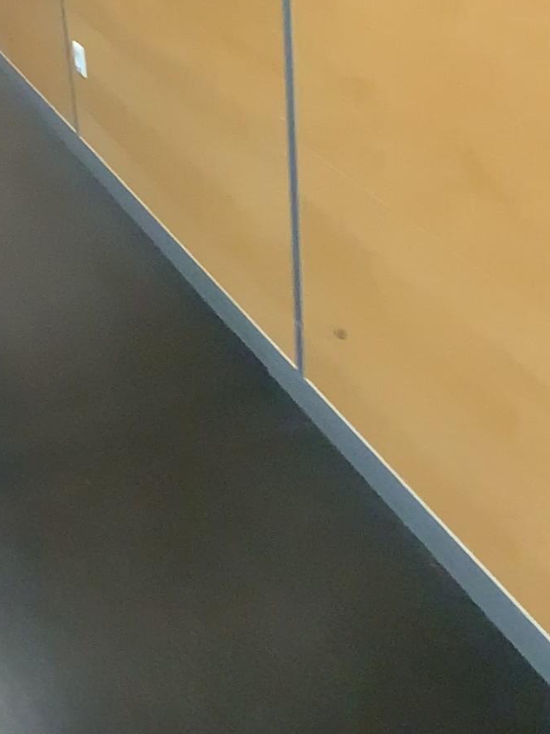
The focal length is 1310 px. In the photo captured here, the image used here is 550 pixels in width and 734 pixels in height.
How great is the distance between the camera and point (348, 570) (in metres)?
2.20

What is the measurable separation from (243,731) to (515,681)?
401 mm

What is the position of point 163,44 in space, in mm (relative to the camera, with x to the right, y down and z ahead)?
(-254, -735, 2938)

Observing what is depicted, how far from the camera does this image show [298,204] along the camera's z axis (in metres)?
2.43

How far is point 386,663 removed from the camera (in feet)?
6.58

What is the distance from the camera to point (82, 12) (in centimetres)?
352

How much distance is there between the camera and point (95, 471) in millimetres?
2486

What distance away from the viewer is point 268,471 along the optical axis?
2.47 meters

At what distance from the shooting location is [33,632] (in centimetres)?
209

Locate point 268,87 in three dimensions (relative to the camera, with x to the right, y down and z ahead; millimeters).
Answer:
(-12, -520, 2414)

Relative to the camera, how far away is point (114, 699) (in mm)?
1954

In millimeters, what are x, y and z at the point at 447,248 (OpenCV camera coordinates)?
(253, -175, 1936)

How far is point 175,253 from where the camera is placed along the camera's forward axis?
326cm

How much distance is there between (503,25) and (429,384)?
64cm
